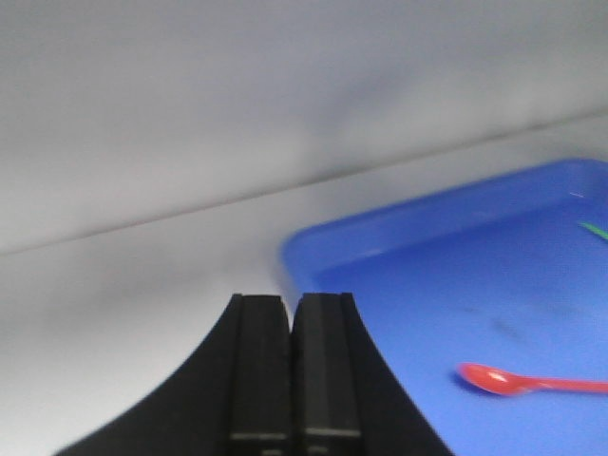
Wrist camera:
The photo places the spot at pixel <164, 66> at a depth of 44.5 cm.
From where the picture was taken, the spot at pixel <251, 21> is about 45.1 cm away.
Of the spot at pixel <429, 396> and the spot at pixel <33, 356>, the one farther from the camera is the spot at pixel <33, 356>.
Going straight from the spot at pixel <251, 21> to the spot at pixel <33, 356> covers 34.1 cm.
